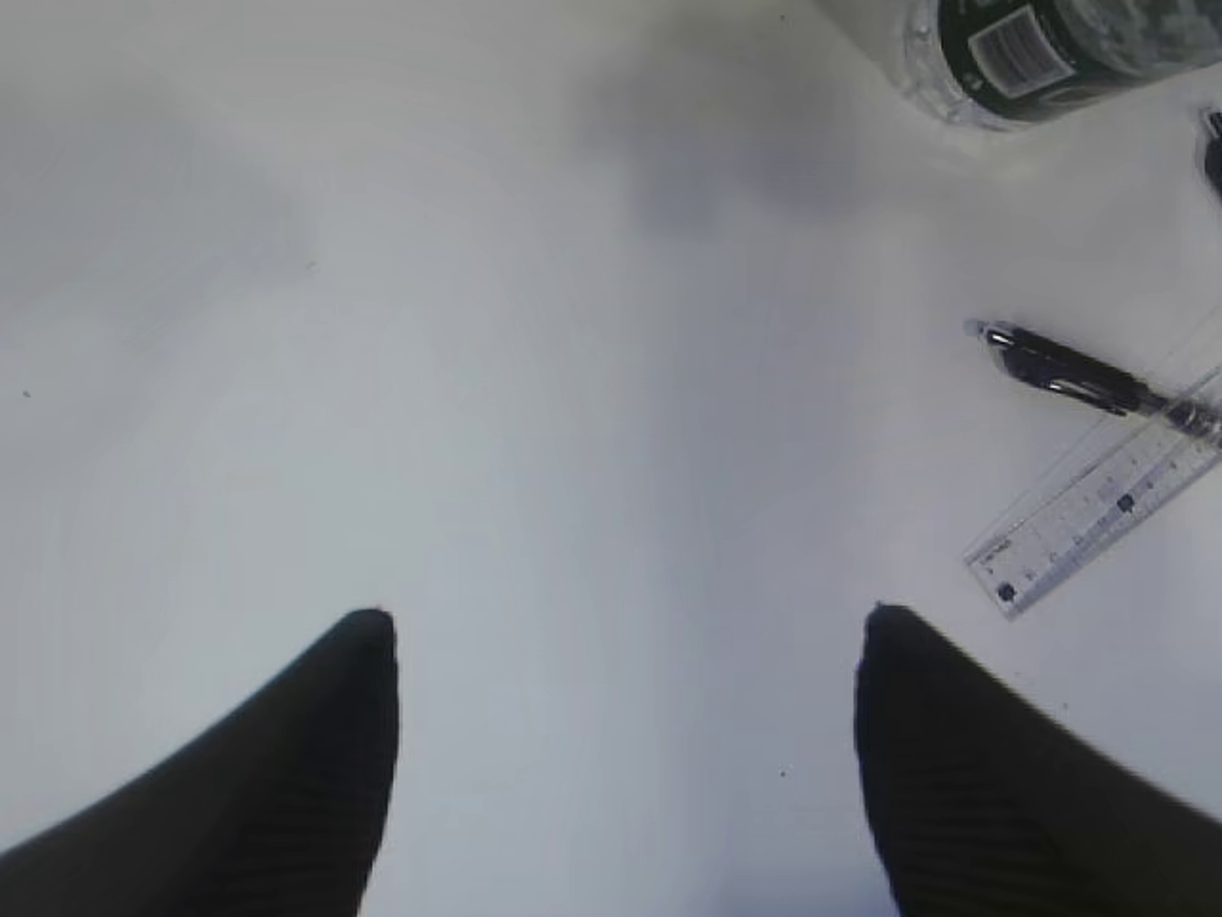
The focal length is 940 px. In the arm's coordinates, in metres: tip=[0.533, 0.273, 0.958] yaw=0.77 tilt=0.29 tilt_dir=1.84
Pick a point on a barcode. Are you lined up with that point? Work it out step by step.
Barcode: at (1016, 56)
Going straight down, the gripper lands at: (541, 460)
Error right in the image ≈ 0.121 m
Error up in the image ≈ 0.114 m
Image right, in the arm's axes = (cos(yaw), sin(yaw)) = (cos(0.77), sin(0.77)) = (0.718, 0.696)
Image up, in the arm's axes = (-sin(yaw), cos(yaw)) = (-0.696, 0.718)
Move = error right × image right + error up × image up = 0.121 × (0.718, 0.696) + 0.114 × (-0.696, 0.718) = (0.008, 0.166) m
New position = tip + move = (0.533, 0.273) + (0.008, 0.166) = (0.541, 0.439) m
Distance to move = √(0.008² + 0.166²) = 0.166 m
Lined up (within 0.02 m)? 0.166 ≥ 0.02, so no
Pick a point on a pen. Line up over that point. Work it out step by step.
Pen: at (1037, 362)
Going straight down, the gripper lands at: (541, 460)
Error right in the image ≈ 0.164 m
Error up in the image ≈ 0.032 m
Image right, in the arm's axes = (cos(yaw), sin(yaw)) = (cos(0.77), sin(0.77)) = (0.718, 0.696)
Image up, in the arm's axes = (-sin(yaw), cos(yaw)) = (-0.696, 0.718)
Move = error right × image right + error up × image up = 0.164 × (0.718, 0.696) + 0.032 × (-0.696, 0.718) = (0.095, 0.137) m
New position = tip + move = (0.533, 0.273) + (0.095, 0.137) = (0.628, 0.410) m
Distance to move = √(0.095² + 0.137²) = 0.167 m
Lined up before the move (within 0.02 m)? 0.167 ≥ 0.02, so no
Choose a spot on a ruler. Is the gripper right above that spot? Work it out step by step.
Ruler: at (1020, 562)
Going straight down, the gripper lands at: (541, 460)
Error right in the image ≈ 0.165 m
Error up in the image ≈ -0.038 m
Image right, in the arm's axes = (cos(yaw), sin(yaw)) = (cos(0.77), sin(0.77)) = (0.718, 0.696)
Image up, in the arm's axes = (-sin(yaw), cos(yaw)) = (-0.696, 0.718)
Move = error right × image right + error up × image up = 0.165 × (0.718, 0.696) + (-0.038) × (-0.696, 0.718) = (0.145, 0.088) m
New position = tip + move = (0.533, 0.273) + (0.145, 0.088) = (0.678, 0.361) m
Distance to move = √(0.145² + 0.088²) = 0.170 m
Lined up (within 0.02 m)? 0.170 ≥ 0.02, so no
